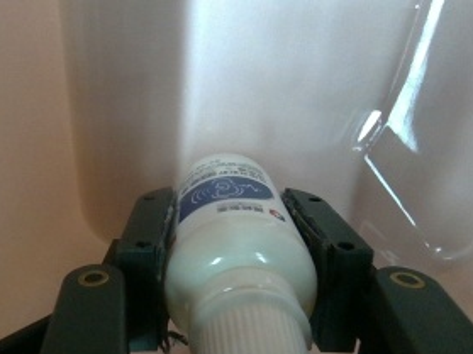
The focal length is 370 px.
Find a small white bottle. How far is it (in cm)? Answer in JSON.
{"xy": [236, 273], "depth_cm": 6.9}
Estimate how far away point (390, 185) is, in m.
0.120
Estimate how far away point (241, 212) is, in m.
0.078
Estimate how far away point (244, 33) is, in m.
0.102
